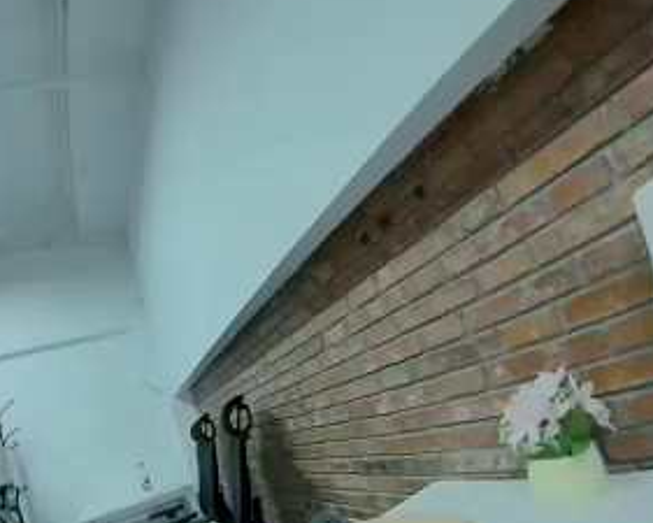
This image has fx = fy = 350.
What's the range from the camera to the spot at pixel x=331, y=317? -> Around 108.0 centimetres.
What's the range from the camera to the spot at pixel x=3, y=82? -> Around 150.1 centimetres.
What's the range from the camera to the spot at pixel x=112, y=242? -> Around 306.4 centimetres.
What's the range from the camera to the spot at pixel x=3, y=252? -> Around 250.3 centimetres.
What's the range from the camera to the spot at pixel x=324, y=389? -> Around 113.4 centimetres.
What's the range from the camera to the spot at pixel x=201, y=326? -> Around 163.8 centimetres.
